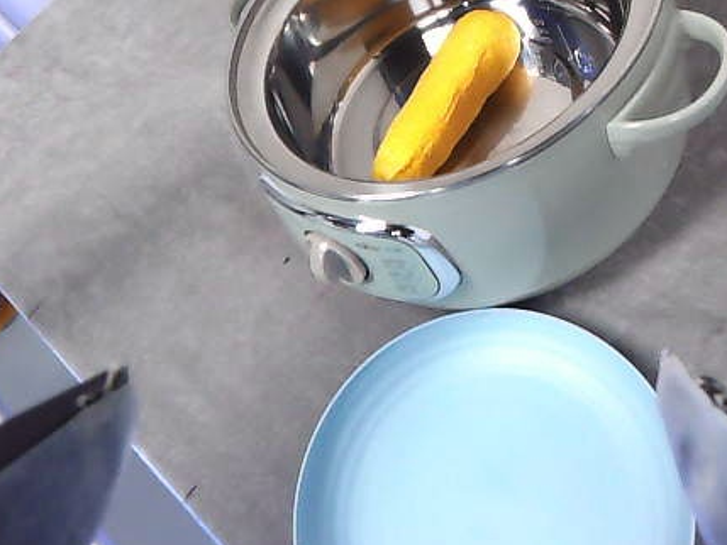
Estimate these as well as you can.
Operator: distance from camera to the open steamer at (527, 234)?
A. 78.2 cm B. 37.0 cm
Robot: B.
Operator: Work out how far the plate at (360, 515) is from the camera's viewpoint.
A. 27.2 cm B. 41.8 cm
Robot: B.
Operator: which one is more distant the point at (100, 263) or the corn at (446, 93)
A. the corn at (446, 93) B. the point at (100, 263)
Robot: B.
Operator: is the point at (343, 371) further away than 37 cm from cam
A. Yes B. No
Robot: A.
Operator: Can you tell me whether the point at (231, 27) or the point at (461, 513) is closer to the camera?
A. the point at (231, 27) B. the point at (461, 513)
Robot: B.
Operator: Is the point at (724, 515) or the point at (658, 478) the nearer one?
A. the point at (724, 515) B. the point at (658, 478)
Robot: A.
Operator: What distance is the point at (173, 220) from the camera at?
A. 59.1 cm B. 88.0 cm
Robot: A.
